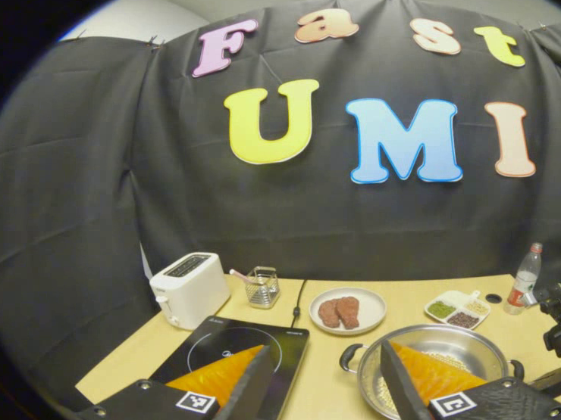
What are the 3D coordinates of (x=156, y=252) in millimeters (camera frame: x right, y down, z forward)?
(-620, 215, 1066)

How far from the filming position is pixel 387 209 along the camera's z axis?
2.424 feet

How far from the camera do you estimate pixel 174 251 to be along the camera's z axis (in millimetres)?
1044

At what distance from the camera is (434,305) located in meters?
0.527

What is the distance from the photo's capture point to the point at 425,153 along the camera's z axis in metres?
0.662

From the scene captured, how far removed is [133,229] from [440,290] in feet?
4.161

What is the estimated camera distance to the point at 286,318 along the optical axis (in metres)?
0.615

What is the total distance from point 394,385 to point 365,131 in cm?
77.1

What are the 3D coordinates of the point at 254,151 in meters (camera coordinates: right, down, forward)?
(-0.098, -0.232, 0.831)

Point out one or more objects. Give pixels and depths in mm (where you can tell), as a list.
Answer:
- water bottle [524,279]
- cable [296,307]
- small wire basket [262,287]
- pot [478,353]: 274 mm
- cooktop [271,338]: 474 mm
- white toaster [188,289]: 586 mm

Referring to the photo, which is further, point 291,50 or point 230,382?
point 291,50

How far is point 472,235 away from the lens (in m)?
0.650

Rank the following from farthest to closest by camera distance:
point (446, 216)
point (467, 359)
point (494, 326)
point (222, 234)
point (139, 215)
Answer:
point (139, 215) → point (222, 234) → point (446, 216) → point (494, 326) → point (467, 359)

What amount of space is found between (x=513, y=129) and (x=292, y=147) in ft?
2.706

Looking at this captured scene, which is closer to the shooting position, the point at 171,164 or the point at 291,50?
the point at 291,50

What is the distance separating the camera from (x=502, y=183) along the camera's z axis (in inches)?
22.75

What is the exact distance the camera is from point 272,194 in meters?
0.851

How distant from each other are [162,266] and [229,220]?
492 mm
